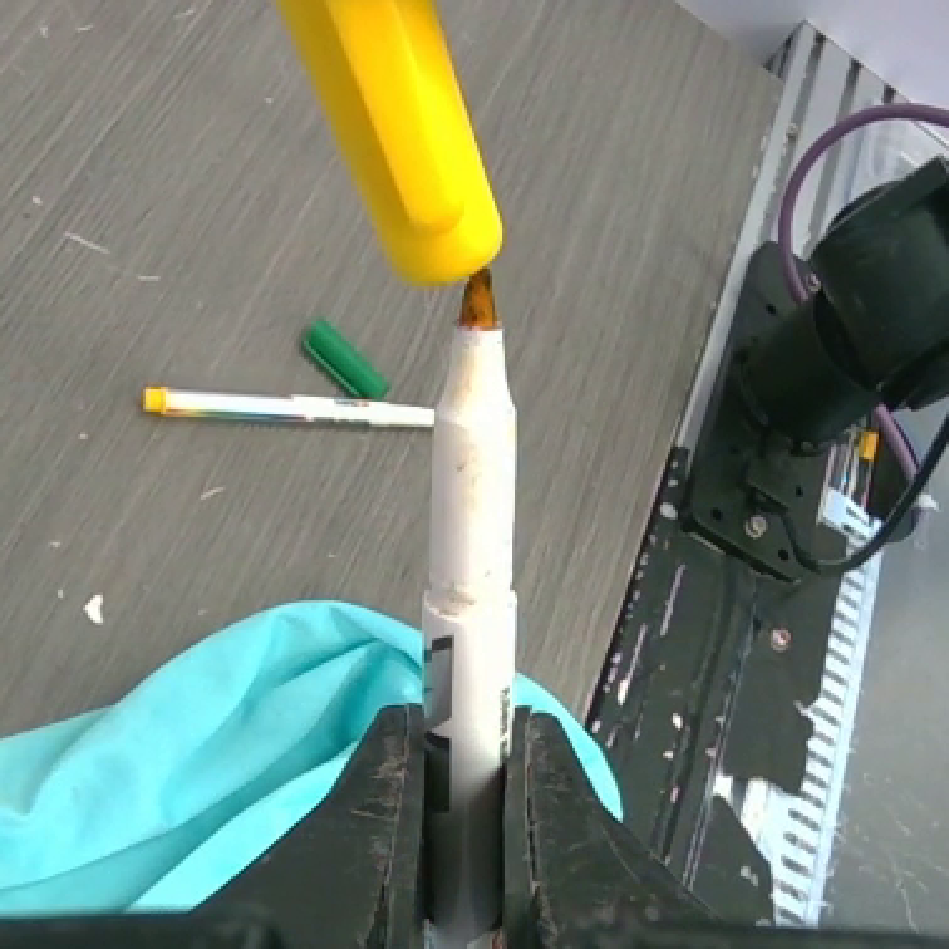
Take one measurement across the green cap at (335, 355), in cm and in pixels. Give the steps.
True span ≈ 4.0 cm
Opposite edges: (308, 328), (378, 398)
Span in the image = √((378 - 308)² + (398 - 328)²) = 99 px
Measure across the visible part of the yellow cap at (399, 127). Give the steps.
True span ≈ 1.1 cm
Opposite edges: (342, 151), (464, 102)
Span in the image = √((464 - 342)² + (151 - 102)²) = 131 px
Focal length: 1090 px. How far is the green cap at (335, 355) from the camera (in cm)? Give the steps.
Depth = focal length · true span / span in the image = 1090 · 4.0 / 99 = 44.0 cm
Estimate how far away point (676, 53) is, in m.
0.634
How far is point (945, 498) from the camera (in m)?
0.597
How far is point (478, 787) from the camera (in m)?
0.117
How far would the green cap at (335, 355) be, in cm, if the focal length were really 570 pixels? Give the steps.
Depth = focal length · true span / span in the image = 570 · 4.0 / 99 = 23.0 cm
